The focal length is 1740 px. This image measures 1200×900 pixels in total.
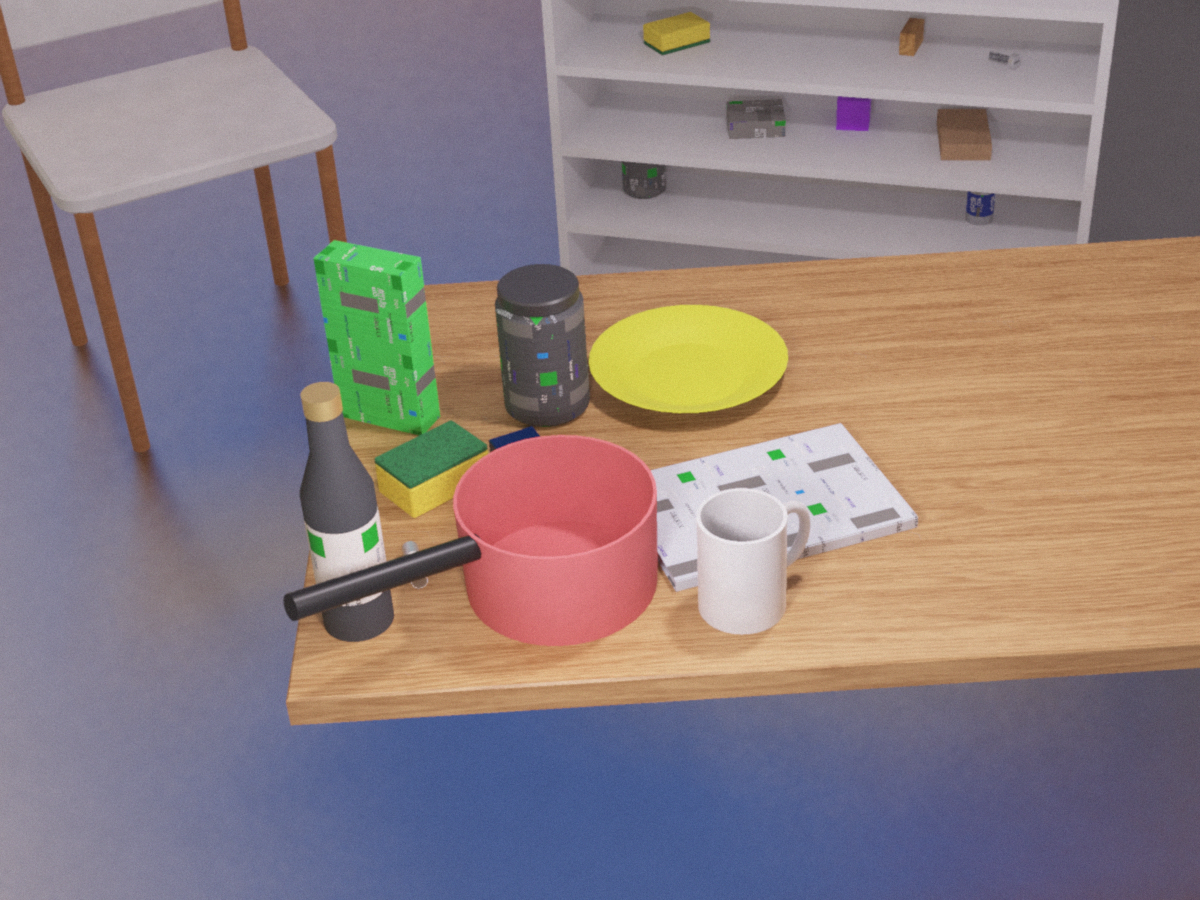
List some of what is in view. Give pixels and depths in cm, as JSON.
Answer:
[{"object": "sponge", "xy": [428, 467], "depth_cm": 158.5}, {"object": "jar", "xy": [542, 345], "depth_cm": 163.6}]

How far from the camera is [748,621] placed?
4.700ft

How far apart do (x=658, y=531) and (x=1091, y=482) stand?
1.310ft

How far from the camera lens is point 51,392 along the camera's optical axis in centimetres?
296.9

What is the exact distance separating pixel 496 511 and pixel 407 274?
241 millimetres

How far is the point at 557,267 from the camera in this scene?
166.8 cm

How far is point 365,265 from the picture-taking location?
160.7 cm

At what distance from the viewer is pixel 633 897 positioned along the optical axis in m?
2.027

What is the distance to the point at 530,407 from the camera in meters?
1.680

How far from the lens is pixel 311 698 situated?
140.5cm

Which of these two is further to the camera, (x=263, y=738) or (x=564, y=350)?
(x=263, y=738)

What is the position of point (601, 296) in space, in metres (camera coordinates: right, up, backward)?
(0.002, 0.167, -1.894)

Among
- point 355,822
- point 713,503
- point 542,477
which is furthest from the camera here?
point 355,822

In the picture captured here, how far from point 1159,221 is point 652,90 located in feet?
3.489

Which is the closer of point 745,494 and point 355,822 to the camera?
point 745,494

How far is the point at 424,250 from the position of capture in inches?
130.22

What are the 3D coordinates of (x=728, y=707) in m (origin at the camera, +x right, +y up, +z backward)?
(0.167, -0.336, -2.273)

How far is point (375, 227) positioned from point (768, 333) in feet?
5.764
